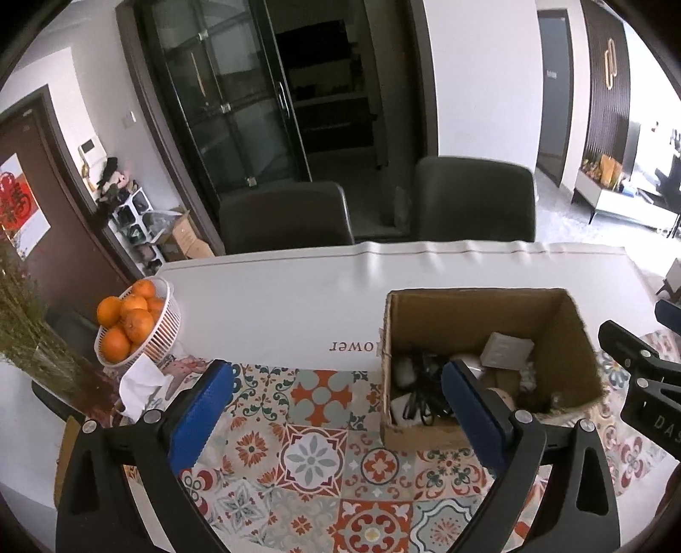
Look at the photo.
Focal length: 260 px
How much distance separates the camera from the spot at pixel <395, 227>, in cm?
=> I'd say 177.5 cm.
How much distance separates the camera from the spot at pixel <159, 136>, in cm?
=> I'd say 110.6 cm.
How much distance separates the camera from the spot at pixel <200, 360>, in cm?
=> I'd say 44.4 cm.
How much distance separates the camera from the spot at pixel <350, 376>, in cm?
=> I'd say 38.1 cm.
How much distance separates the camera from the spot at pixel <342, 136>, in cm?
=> I'd say 279.1 cm.
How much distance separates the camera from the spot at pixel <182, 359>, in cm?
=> I'd say 39.0 cm.
